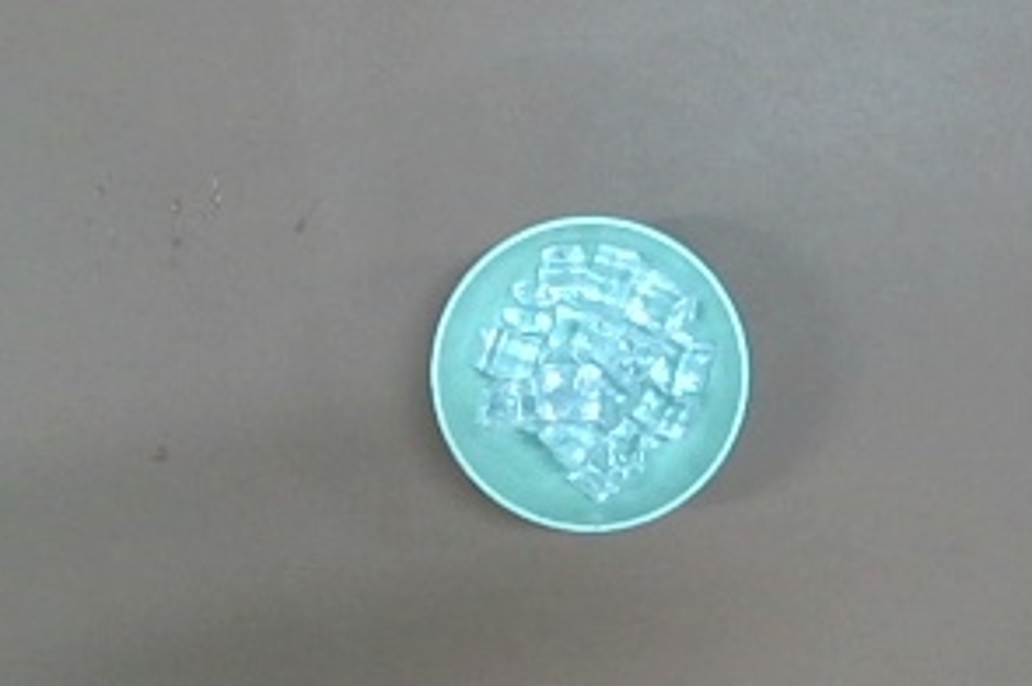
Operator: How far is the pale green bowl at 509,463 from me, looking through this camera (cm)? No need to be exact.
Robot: 60
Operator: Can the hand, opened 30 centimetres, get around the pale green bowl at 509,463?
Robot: Yep
